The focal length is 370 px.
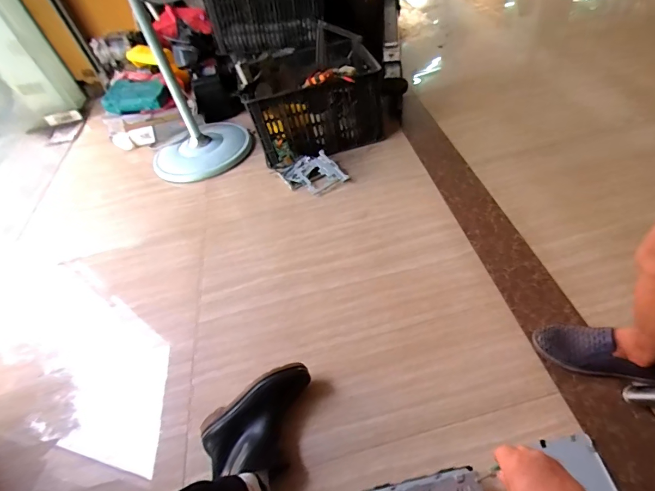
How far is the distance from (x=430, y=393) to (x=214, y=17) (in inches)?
69.10

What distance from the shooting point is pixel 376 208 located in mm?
1210

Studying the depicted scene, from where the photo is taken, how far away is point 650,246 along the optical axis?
45.5cm

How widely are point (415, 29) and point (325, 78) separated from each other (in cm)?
131.4

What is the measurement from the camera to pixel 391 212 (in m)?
1.19

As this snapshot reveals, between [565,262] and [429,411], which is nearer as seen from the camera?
[429,411]

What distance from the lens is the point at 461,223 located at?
43.74 inches

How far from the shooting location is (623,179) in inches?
42.56

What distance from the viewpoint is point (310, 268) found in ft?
3.60

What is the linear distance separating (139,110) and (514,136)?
5.706 feet

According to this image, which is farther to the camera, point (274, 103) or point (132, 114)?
point (132, 114)

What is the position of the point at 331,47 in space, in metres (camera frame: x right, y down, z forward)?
(0.023, -0.801, 1.514)

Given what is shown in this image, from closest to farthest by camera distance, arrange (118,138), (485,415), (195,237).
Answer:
1. (485,415)
2. (195,237)
3. (118,138)

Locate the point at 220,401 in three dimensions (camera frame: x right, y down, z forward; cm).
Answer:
(-23.2, 34.6, 85.5)

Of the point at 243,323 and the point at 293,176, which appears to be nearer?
the point at 243,323

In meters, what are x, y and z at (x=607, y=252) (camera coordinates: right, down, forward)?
(0.741, 0.020, 0.907)

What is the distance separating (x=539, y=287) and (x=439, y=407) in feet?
1.37

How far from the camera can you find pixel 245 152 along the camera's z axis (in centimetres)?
160.0

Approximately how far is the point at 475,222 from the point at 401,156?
16.28 inches

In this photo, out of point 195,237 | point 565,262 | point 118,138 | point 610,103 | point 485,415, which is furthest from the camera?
point 118,138

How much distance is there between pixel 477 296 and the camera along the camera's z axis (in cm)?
93.9

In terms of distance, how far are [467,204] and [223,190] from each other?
918 mm

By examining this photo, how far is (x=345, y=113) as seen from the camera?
1.41m
